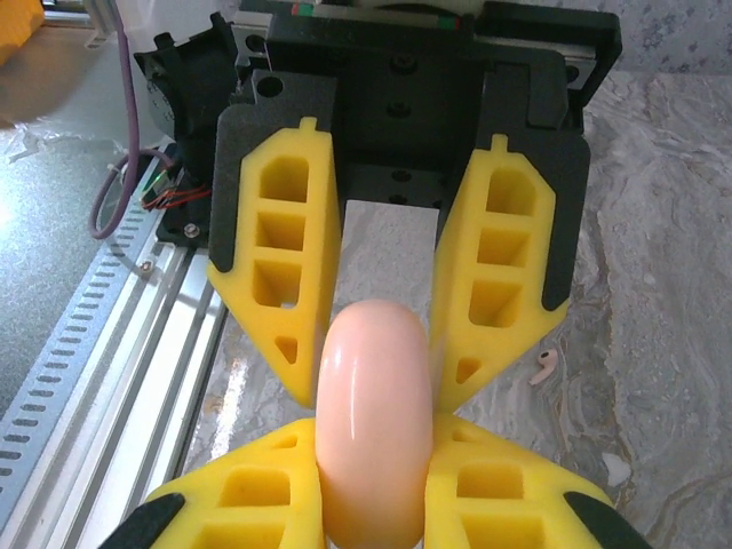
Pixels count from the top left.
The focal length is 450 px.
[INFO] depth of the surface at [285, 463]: 7.2 centimeters
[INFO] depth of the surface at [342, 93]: 11.2 centimeters
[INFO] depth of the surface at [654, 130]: 52.5 centimeters
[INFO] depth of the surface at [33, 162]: 47.8 centimeters
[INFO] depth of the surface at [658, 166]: 48.7 centimeters
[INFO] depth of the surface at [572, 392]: 33.2 centimeters
